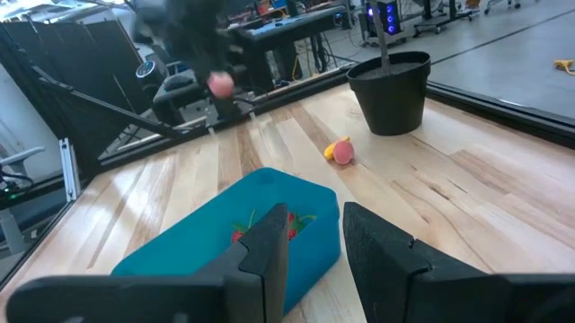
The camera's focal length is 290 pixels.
> What is the lateral distance, with direction, from the gripper tips to the plant pot @ [390, 94] (cm)?
right: 13.2 centimeters
> State whether the small ball @ [344, 152] appears left or right of the gripper.
right
> 60 centimeters forward along the gripper axis — would that still leave it short of the plant pot @ [390, 94]?
no
